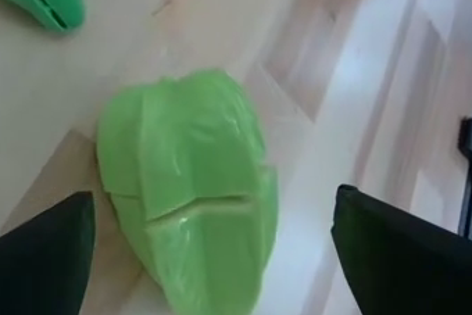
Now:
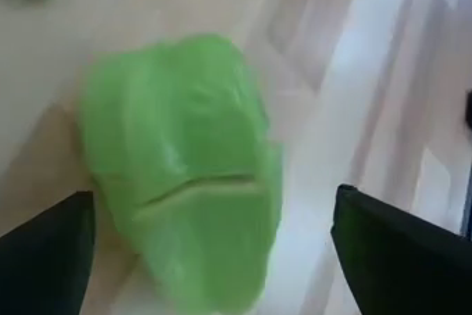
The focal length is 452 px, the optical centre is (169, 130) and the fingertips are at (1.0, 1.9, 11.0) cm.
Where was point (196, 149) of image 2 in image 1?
[200, 172]
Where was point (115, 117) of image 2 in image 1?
[129, 143]
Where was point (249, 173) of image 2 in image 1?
[248, 194]
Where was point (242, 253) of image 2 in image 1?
[239, 267]
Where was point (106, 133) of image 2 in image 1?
[119, 157]
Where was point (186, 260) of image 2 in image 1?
[189, 271]
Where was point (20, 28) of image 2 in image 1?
[46, 63]
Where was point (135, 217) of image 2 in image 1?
[144, 232]
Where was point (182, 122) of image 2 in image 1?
[188, 149]
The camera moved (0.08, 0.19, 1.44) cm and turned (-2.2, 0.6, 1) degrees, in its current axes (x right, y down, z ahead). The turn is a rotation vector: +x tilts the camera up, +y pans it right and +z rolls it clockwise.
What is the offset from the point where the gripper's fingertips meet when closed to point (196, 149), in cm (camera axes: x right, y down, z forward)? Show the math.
Match in image 1: (200, 172)
Lens distortion: small
With the camera's turn undone = (200, 172) rotated by (2.2, -0.6, -1) degrees = (196, 154)
Parallax in y = 154 − 149 = 5 px, too small to triangulate
Estimated depth ≈ 9.9 cm
Right of the camera = (x − centre x) × depth ÷ focal length = (196 − 169) × 9.9 ÷ 452 = 0.6 cm
Down from the camera = (y − centre y) × depth ÷ focal length = (149 − 130) × 9.9 ÷ 452 = 0.4 cm
Offset = (right, down, depth) − fingertips = (0.6, 0.4, 9.9) − (1.0, 1.9, 11.0) = (-0.4, -1.5, -1.1) cm
Between the fingers? maybe
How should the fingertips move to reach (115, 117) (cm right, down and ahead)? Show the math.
Match in image 1: (129, 143)
Lens distortion: small
With the camera's turn undone = (129, 143) rotated by (2.2, -0.6, -1) degrees = (124, 126)
Parallax in x = 124 − 115 = 9 px, too small to triangulate
Estimated depth ≈ 10.1 cm
Right of the camera = (x − centre x) × depth ÷ focal length = (115 − 169) × 10.1 ÷ 452 = -1.2 cm
Down from the camera = (y − centre y) × depth ÷ focal length = (117 − 130) × 10.1 ÷ 452 = -0.3 cm
Offset = (right, down, depth) − fingertips = (-1.2, -0.3, 10.1) − (1.0, 1.9, 11.0) = (-2.2, -2.2, -0.9) cm
Between the fingers? no
